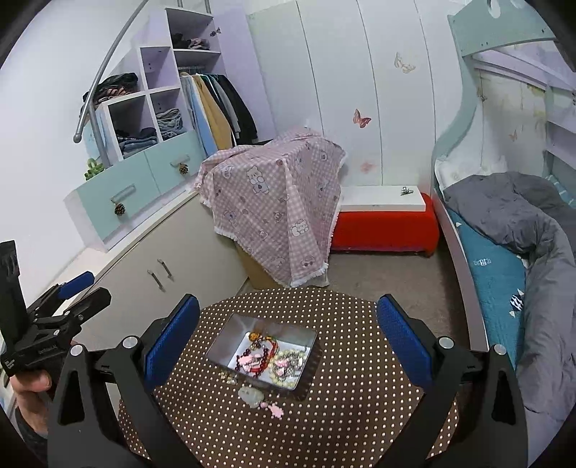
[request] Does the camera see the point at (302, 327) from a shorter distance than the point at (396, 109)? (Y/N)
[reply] Y.
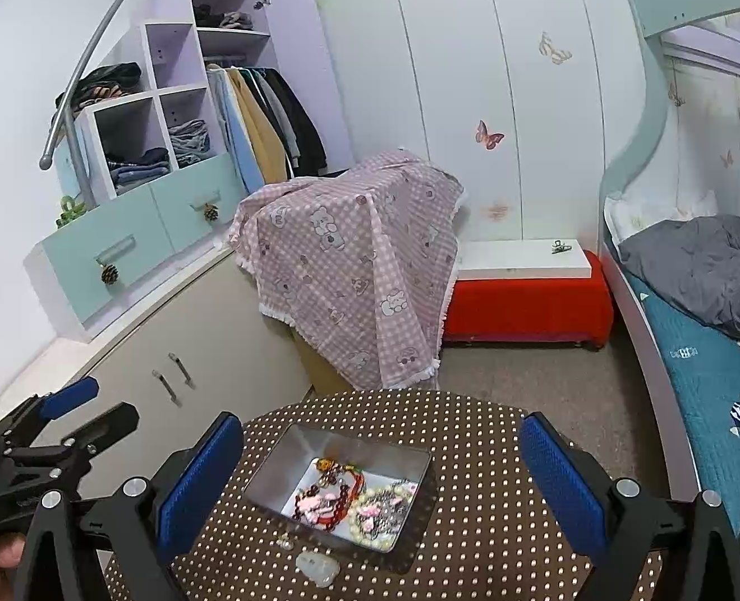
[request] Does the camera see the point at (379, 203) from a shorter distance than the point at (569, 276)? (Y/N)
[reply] Y.
